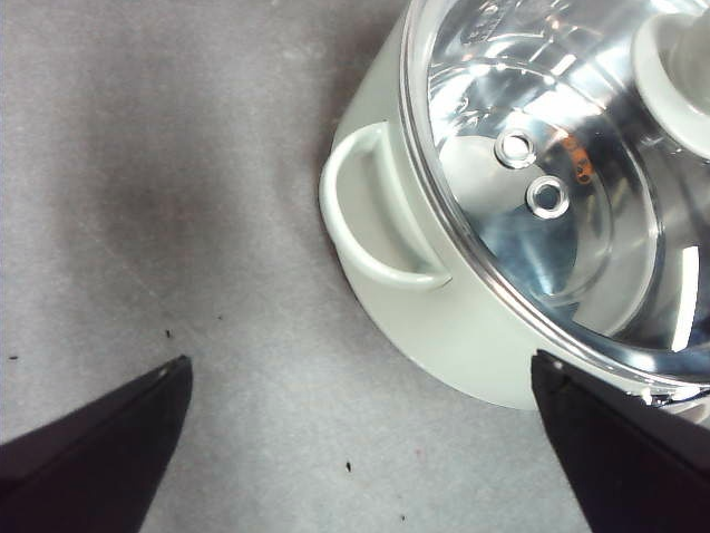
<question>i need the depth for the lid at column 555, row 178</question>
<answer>35.8 centimeters.</answer>
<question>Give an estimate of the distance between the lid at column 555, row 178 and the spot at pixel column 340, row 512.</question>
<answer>26.0 centimeters.</answer>
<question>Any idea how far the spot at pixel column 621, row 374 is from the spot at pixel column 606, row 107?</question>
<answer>20.7 centimeters.</answer>
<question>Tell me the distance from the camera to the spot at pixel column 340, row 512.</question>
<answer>28.2 centimeters.</answer>
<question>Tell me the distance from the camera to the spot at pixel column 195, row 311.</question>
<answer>29.2 centimeters.</answer>
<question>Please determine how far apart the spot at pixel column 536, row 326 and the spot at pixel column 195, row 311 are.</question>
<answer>18.9 centimeters.</answer>
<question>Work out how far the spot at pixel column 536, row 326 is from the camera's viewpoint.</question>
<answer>19.0 centimeters.</answer>
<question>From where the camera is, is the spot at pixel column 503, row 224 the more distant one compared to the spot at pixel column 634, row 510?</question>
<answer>Yes.</answer>
